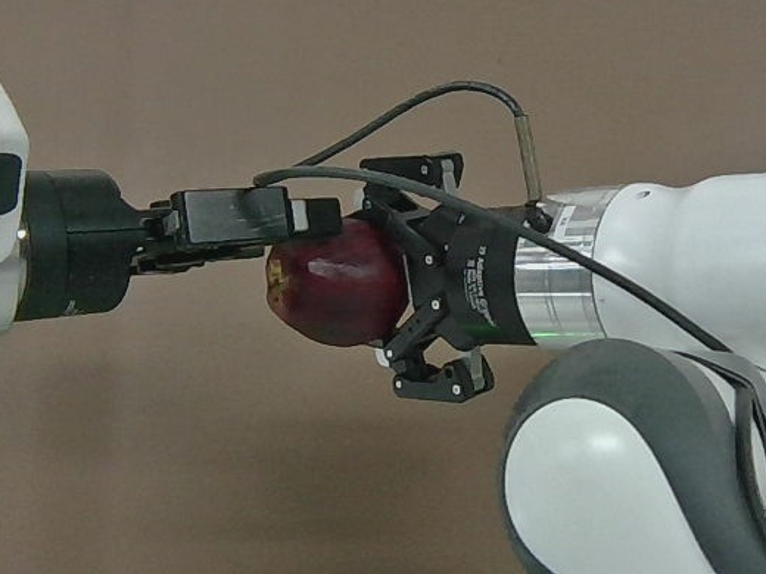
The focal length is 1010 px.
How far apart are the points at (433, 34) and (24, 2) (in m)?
0.366
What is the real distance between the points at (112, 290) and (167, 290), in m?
0.362
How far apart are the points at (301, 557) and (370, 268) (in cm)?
37.1
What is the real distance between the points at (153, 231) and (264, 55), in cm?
41.3
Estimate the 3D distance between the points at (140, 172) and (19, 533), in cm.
31.6
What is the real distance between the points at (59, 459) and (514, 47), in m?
0.528
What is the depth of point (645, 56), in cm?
90.5
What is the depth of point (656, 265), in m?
0.447
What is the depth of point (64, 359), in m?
0.854
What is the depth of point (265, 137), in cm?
89.3
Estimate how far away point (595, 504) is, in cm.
34.9
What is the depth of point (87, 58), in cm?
89.4
